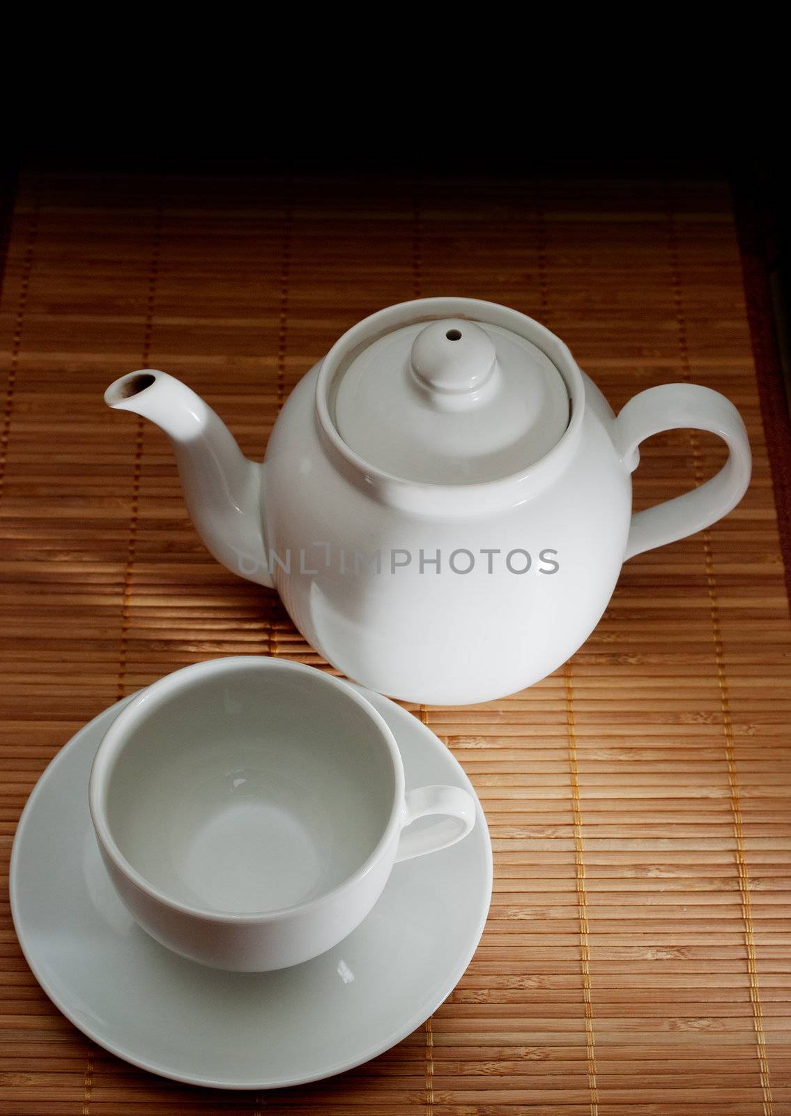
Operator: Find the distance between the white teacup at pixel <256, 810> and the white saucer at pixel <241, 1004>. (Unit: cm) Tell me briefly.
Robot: My estimate is 7.6 centimetres.
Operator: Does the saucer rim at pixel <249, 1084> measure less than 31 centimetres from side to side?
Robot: Yes.
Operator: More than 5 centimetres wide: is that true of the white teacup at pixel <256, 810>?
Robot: Yes.
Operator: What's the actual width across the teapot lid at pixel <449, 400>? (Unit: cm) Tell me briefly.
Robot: 7.6 centimetres or so.
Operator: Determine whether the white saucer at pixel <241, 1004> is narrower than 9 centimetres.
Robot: No.
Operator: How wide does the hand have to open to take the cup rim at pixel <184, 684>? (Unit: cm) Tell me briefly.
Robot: I'd put it at 9.6 centimetres.
